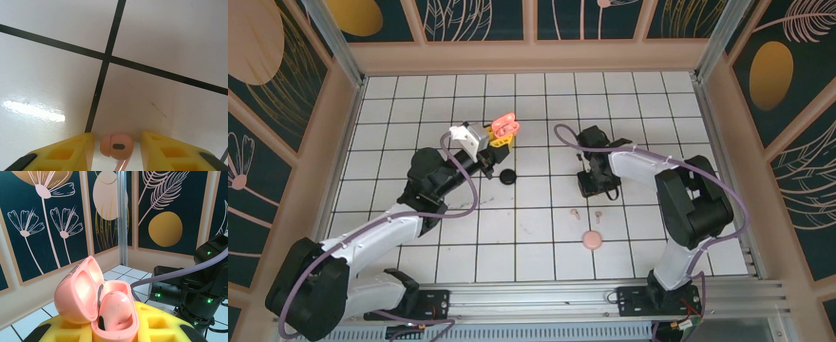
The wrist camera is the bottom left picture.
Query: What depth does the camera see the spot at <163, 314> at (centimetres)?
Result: Roughly 7.1 cm.
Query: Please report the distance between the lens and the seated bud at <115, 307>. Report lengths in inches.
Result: 2.6 in, roughly.
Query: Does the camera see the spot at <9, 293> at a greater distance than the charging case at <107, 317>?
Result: Yes.
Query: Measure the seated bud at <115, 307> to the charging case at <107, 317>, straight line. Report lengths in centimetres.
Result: The distance is about 0.6 cm.
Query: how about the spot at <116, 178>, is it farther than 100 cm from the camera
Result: No.
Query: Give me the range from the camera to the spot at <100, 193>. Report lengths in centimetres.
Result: Somewhere near 70.1 cm.
